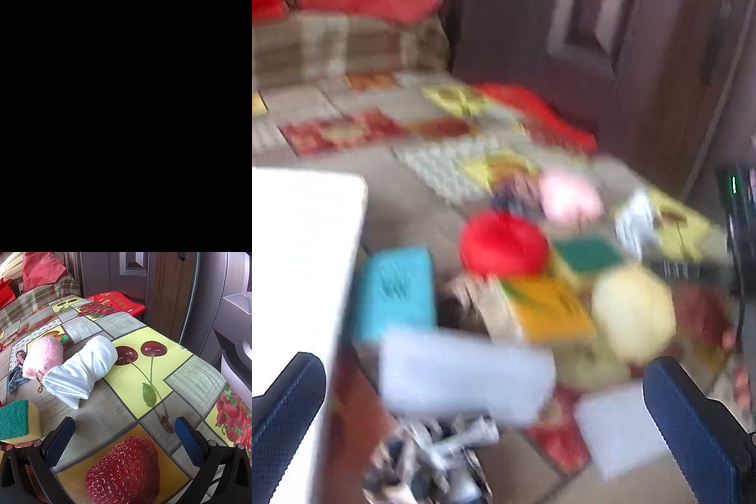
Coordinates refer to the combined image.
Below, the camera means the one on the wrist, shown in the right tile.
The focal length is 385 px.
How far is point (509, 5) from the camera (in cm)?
83.2
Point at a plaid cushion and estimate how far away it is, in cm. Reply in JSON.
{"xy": [301, 53], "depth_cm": 64.1}
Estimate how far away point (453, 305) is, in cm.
25.8
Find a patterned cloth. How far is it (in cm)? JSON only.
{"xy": [433, 477], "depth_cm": 15.4}
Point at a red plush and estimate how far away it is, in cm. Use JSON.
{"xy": [502, 243], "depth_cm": 27.1}
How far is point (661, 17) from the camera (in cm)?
60.1
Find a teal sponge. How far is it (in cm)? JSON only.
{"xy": [395, 293], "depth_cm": 23.4}
